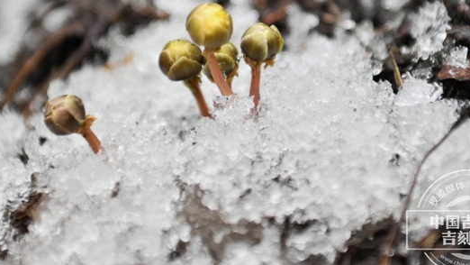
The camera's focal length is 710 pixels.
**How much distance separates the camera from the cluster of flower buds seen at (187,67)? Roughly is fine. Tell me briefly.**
About 21 centimeters.

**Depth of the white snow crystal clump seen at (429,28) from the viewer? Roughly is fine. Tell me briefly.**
25 centimeters, roughly.

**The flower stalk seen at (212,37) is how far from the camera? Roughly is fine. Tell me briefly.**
21 centimeters.

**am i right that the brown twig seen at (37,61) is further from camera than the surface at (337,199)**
yes

